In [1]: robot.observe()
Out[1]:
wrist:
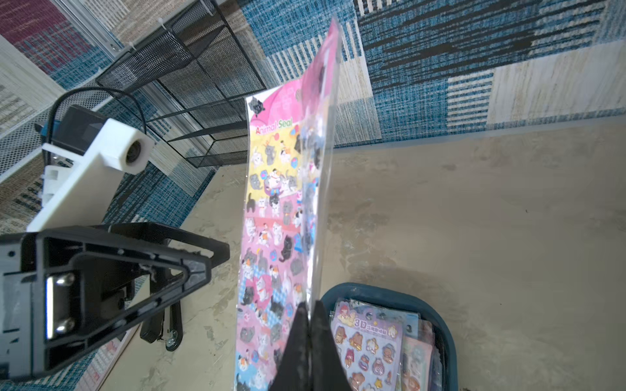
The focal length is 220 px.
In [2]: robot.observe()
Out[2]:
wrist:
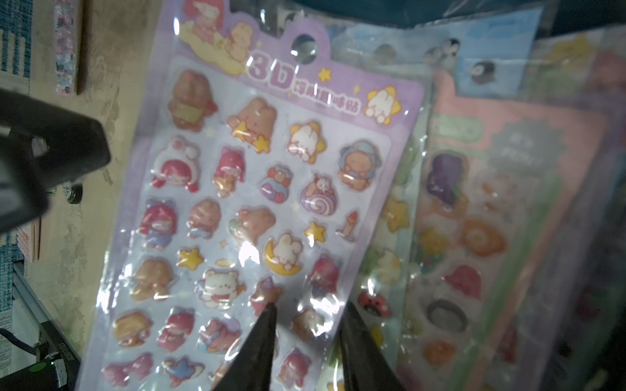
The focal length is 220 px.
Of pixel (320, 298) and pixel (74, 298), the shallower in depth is pixel (320, 298).
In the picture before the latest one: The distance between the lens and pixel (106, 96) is 546 millimetres.
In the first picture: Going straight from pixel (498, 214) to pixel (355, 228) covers 229 millimetres.
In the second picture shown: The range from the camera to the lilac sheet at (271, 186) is 95 millimetres.
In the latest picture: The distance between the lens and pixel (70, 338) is 327 millimetres.
